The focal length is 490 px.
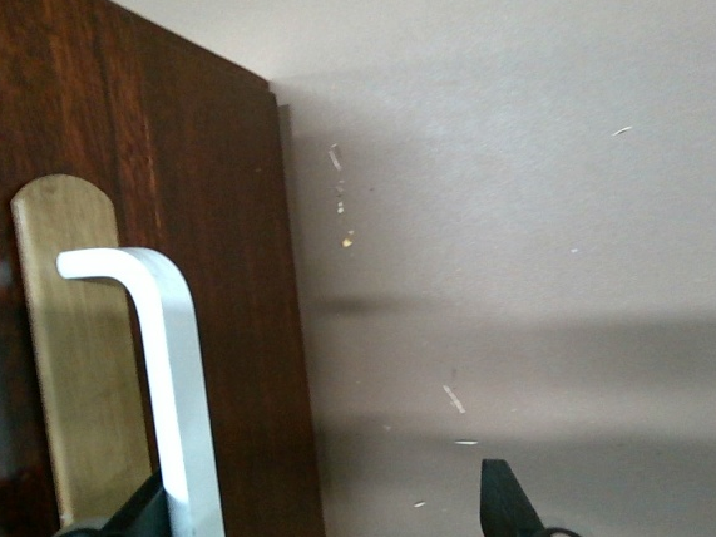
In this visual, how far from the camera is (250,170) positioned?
24.0 cm

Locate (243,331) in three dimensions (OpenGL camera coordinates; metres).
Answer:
(-0.052, -0.029, -0.223)

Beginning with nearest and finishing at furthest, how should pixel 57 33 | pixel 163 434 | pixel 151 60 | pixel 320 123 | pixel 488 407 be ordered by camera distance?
pixel 163 434 → pixel 57 33 → pixel 151 60 → pixel 488 407 → pixel 320 123

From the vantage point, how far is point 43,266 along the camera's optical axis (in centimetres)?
13.2

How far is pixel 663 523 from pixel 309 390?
0.19m

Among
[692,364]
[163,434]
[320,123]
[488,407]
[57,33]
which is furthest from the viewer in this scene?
[320,123]

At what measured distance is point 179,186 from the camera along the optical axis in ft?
0.63

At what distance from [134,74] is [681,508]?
290 millimetres

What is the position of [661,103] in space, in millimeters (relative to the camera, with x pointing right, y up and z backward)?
(128, 69, -202)

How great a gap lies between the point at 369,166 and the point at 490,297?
92 mm

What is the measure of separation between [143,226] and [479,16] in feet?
0.58

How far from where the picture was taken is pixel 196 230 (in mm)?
199

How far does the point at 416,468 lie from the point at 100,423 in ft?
0.57

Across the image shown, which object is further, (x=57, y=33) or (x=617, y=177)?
(x=617, y=177)

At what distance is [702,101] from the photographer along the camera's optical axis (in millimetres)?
196

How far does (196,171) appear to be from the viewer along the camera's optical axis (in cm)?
20.2

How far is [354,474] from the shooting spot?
10.92 inches

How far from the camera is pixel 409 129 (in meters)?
0.25

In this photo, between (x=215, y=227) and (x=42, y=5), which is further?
(x=215, y=227)

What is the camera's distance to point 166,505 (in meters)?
0.13

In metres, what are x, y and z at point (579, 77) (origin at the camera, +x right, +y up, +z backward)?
(0.098, 0.084, -0.214)

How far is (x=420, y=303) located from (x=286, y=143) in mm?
116
